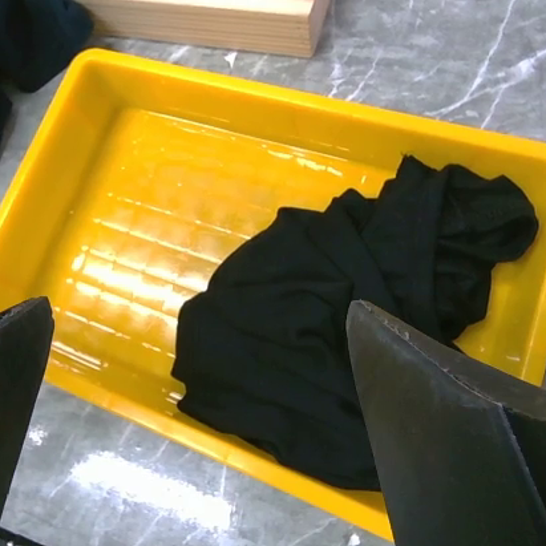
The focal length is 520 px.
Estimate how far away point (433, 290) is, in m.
0.315
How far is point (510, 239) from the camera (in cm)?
32.3
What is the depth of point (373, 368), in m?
0.126
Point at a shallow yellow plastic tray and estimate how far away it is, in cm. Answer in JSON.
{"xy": [158, 165], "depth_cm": 43.9}
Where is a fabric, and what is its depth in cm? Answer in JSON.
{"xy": [262, 355], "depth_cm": 32.6}
